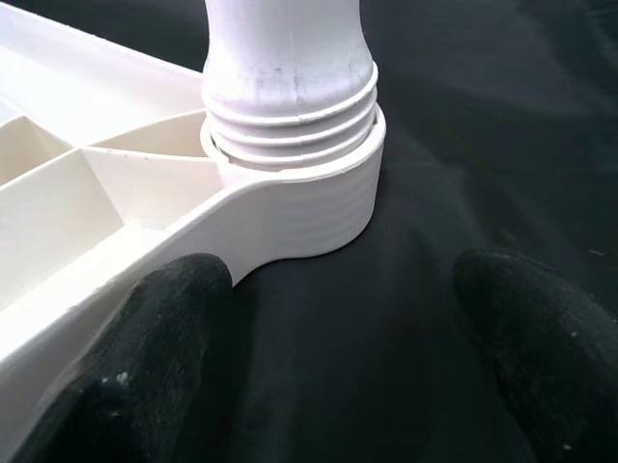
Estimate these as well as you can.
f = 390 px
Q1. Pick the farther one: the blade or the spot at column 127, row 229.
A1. No blade in this image

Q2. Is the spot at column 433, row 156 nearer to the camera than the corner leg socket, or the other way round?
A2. corner leg socket

